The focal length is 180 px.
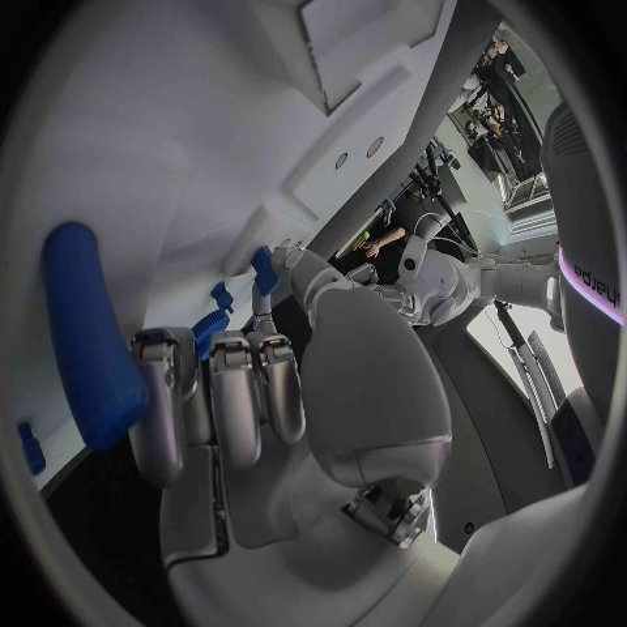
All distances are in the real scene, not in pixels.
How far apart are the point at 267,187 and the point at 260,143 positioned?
29mm

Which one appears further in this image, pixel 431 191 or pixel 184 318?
pixel 431 191

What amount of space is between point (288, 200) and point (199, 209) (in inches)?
2.86

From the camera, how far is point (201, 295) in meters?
0.12

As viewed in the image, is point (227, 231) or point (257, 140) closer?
point (257, 140)

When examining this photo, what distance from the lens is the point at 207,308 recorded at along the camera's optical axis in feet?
0.48

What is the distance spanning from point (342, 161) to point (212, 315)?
162 mm

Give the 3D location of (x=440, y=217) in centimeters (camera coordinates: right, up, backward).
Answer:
(108.5, 62.4, -112.5)

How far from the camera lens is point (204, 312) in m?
0.15

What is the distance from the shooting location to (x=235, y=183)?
7.3cm

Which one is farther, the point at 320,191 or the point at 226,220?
the point at 320,191

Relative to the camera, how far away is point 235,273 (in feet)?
0.42

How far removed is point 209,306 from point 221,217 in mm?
85

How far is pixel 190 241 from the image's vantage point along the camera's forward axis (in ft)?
0.24

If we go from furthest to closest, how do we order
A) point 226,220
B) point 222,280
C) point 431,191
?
point 431,191, point 222,280, point 226,220

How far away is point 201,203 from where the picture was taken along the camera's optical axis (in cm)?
6.5

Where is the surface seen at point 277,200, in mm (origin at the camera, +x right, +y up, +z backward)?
(-21, 63, -113)

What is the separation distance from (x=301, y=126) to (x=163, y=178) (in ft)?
0.24

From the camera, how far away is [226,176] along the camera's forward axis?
0.216 feet

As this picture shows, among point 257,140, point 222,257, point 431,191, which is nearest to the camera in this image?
point 257,140

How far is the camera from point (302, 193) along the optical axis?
116mm

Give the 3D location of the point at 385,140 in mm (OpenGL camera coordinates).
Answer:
(76, 136, -132)

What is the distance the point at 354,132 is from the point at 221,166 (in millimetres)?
90
